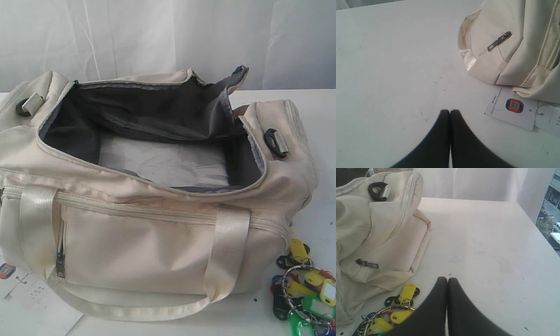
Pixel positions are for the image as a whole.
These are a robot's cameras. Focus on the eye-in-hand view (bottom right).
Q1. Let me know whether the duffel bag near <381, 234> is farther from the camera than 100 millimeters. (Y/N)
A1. Y

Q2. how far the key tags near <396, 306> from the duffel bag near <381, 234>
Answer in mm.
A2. Roughly 126 millimeters in a straight line.

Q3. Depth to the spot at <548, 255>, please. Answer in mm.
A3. Roughly 415 millimeters from the viewpoint.

